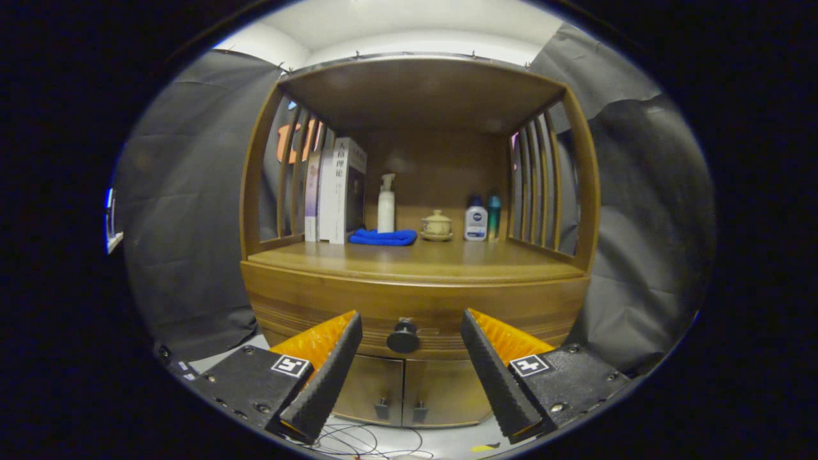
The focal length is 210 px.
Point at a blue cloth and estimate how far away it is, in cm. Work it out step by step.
Location: (365, 237)
Endpoints: (350, 236), (415, 238)
Span in the image = sqrt((415 - 350)**2 + (238 - 236)**2) = 65 px
Actual span ~ 16.2 cm
Distance = focal length * actual span / span in the image = 210 * 16.2 / 65 = 52.3 cm
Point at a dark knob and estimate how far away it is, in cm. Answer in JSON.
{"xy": [401, 340], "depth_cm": 21.4}
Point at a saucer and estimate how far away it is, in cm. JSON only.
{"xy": [427, 237], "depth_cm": 56.9}
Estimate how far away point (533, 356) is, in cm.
6.9
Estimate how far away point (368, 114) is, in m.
0.434
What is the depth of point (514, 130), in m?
0.468
